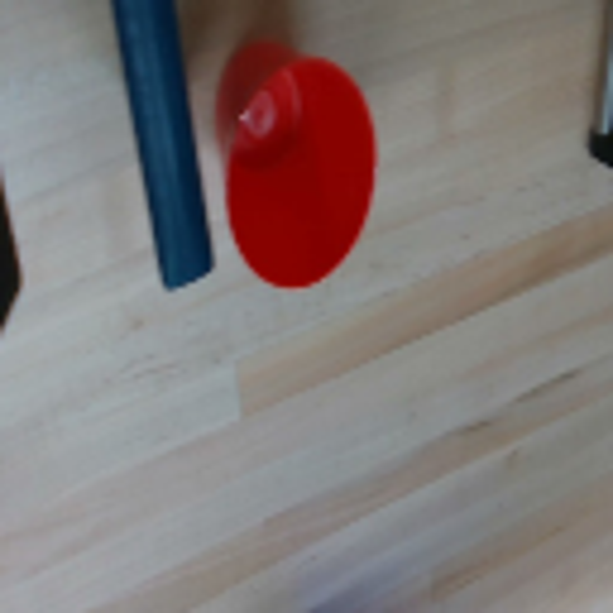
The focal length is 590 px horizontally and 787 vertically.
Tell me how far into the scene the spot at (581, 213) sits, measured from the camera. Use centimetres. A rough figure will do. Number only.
43

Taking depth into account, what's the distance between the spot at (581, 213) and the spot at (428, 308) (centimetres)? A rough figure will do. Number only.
13

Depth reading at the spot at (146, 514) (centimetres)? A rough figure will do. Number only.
37

